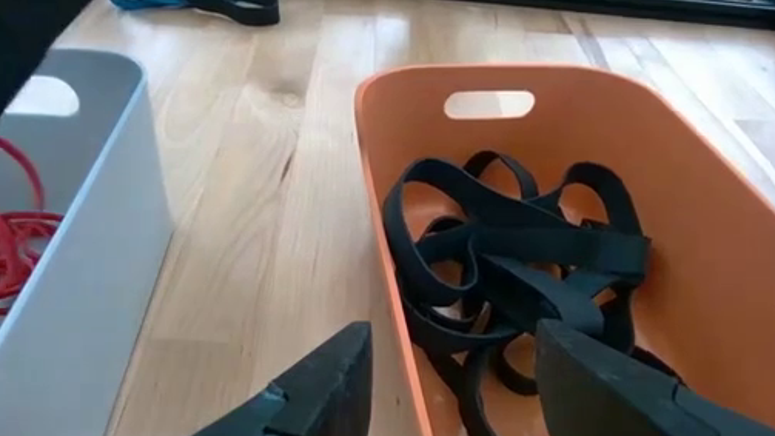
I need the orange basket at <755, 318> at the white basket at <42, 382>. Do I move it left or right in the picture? left
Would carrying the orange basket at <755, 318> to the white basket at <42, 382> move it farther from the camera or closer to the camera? closer
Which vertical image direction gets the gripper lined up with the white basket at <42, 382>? down
